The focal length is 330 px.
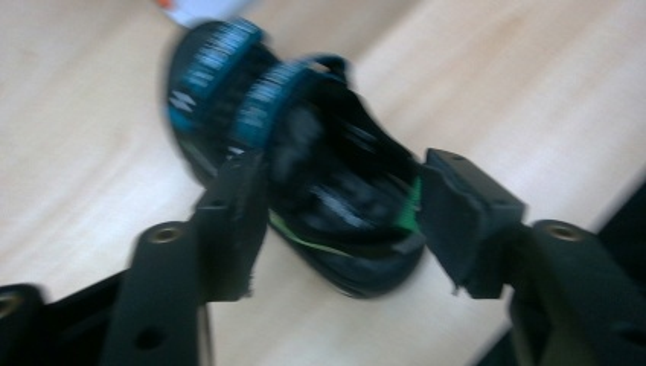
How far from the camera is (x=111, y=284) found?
0.07 metres

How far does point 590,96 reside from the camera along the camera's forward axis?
209mm

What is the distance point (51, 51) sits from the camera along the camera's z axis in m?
0.24

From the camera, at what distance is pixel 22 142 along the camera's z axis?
0.23 m

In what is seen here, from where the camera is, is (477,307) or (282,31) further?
(282,31)

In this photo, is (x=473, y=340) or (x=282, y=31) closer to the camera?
(x=473, y=340)

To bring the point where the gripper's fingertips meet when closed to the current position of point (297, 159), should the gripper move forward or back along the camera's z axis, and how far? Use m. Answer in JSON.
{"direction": "forward", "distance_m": 0.054}

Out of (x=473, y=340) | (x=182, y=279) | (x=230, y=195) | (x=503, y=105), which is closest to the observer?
(x=182, y=279)

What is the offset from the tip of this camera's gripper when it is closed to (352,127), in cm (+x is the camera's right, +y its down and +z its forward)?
(1.0, -2.3, 5.6)

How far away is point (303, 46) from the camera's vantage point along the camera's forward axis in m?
0.23

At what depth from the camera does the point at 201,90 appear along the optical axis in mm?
160

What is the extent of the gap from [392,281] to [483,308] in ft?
0.19

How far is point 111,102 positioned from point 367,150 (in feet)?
0.61

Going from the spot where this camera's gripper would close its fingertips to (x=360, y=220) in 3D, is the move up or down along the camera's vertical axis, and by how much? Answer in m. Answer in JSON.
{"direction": "down", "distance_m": 0.023}

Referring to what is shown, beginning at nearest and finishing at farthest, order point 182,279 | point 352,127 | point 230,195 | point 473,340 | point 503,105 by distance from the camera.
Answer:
point 182,279 → point 230,195 → point 352,127 → point 473,340 → point 503,105

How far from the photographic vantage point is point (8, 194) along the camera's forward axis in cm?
22.1

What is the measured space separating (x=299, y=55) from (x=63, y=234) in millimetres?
195

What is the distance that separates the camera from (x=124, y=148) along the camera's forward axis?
222 mm

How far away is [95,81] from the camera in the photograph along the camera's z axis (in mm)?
232

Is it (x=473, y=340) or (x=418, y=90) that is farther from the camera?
(x=418, y=90)

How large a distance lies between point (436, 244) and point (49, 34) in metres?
0.30

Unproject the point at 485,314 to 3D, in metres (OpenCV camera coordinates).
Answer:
(0.094, 0.076, 0.190)

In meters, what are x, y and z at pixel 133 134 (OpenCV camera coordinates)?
(-0.129, -0.033, 0.223)

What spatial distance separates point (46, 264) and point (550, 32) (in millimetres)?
363

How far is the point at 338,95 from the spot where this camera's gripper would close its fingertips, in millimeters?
65

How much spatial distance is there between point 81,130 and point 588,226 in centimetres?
33.3

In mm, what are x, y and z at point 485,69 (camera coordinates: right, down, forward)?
(107, -75, 216)
